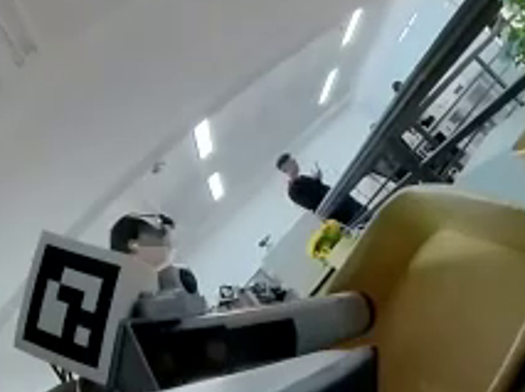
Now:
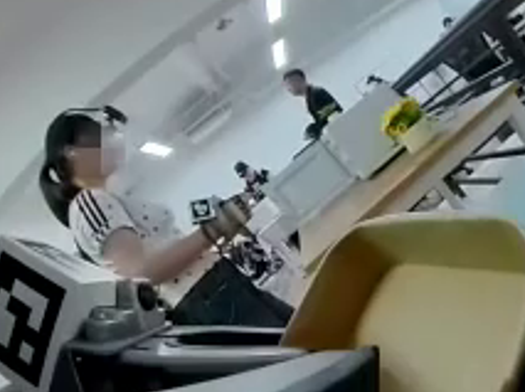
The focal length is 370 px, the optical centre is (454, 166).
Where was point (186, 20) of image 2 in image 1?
[123, 172]
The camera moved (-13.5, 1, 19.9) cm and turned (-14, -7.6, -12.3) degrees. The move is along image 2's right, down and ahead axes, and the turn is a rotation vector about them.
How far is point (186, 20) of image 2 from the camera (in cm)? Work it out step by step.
Match in image 1: (123, 172)
Lens distortion: too large to triangulate
Estimated depth ≈ 192.2 cm
